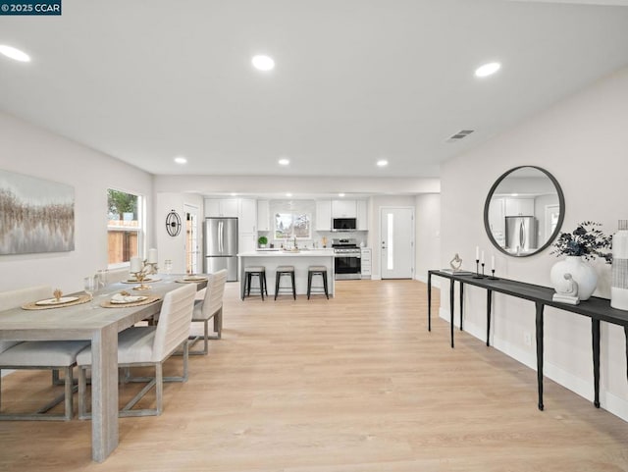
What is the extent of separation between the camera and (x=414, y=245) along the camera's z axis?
8383 mm

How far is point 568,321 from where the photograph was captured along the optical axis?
250 cm

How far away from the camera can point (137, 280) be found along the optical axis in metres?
3.18

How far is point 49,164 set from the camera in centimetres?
338

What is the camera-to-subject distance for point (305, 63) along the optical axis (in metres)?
2.02

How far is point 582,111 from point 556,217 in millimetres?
846

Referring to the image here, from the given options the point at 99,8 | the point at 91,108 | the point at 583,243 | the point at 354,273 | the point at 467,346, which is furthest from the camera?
the point at 354,273

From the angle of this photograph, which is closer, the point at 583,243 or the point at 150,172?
the point at 583,243

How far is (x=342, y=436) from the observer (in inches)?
77.0

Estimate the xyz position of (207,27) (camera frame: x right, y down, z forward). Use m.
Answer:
(-0.57, -1.12, 1.67)

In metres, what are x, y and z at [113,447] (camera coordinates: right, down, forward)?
(-1.19, 1.25, 1.83)

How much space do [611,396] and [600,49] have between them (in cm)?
231

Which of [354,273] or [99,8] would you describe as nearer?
[99,8]

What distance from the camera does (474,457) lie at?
177cm

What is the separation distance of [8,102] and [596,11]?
4.18 meters

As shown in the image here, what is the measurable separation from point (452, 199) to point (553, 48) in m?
2.64

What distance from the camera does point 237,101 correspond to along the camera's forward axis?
103 inches

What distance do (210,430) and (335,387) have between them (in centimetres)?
101

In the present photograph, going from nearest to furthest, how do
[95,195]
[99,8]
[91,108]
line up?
1. [99,8]
2. [91,108]
3. [95,195]

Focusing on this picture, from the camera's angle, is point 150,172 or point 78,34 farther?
point 150,172

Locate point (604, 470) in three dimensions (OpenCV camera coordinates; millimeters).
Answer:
(1563, 1260, 1665)

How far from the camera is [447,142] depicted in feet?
12.4

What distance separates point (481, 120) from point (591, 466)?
274 cm
